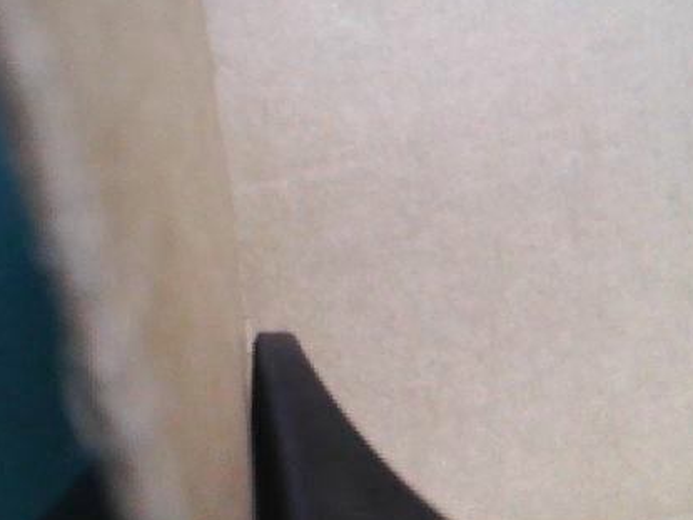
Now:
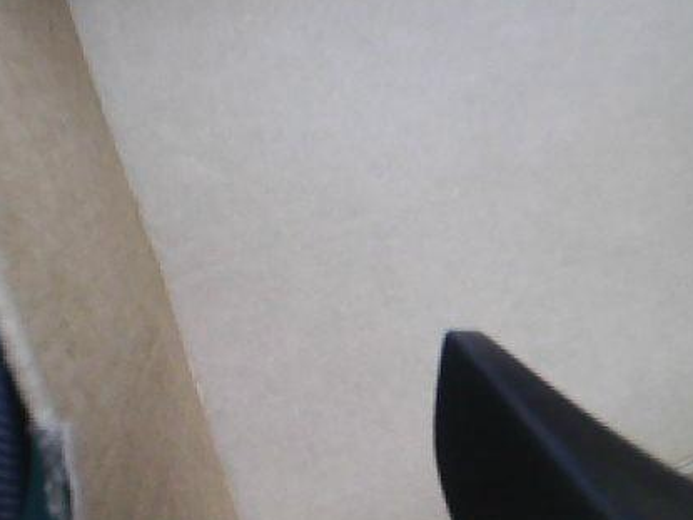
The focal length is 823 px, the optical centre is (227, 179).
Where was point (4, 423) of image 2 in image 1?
on the gripper
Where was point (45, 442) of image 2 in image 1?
moved
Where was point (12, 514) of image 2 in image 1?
on the gripper
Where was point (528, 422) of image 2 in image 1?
on the gripper
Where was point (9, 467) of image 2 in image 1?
on the gripper
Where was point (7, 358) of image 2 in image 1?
on the gripper
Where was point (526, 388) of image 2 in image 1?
on the gripper
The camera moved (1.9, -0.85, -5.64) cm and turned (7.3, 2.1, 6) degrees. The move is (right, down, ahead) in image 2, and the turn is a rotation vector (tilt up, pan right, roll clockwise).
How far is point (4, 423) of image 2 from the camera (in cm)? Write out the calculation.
Same point in image 1: it moves with the camera, so can't triangulate
Depth ≈ 10.5 cm
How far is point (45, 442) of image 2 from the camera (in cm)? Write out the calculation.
Same point in image 1: it moved, so can't triangulate
Depth ≈ 11.0 cm
